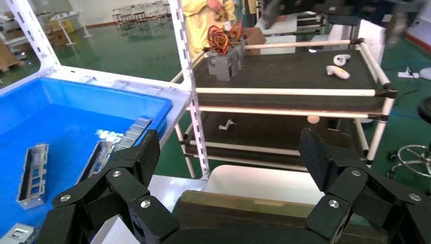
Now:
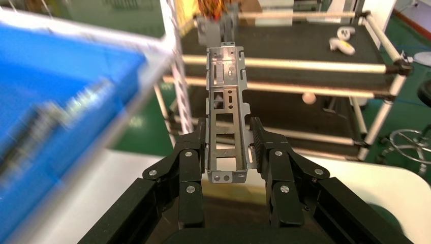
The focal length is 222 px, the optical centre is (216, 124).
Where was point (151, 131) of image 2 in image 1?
[168, 154]
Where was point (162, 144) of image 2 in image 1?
[179, 165]
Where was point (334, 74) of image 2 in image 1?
[331, 98]
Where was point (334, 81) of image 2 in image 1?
[331, 104]
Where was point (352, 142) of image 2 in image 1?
hidden
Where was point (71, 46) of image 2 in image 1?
[117, 94]
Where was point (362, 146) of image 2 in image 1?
[365, 162]
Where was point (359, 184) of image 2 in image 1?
hidden
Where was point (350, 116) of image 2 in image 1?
[354, 134]
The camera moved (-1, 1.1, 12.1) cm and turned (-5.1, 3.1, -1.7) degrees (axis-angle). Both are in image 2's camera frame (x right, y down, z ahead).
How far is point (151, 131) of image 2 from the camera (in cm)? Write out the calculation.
Same point in image 1: (168, 154)
Lens distortion: small
With the camera's turn undone = (168, 154) rotated by (5.1, -3.1, 1.7) degrees = (155, 133)
Parallax in x = 155 - 151 = 4 px, too small to triangulate
Depth by eye ≈ 180.7 cm
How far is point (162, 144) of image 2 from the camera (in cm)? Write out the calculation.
Same point in image 1: (179, 165)
Lens distortion: small
With the camera's turn undone = (179, 165) rotated by (5.1, -3.1, 1.7) degrees = (166, 144)
Parallax in x = 166 - 162 = 4 px, too small to triangulate
Depth by eye ≈ 172.2 cm
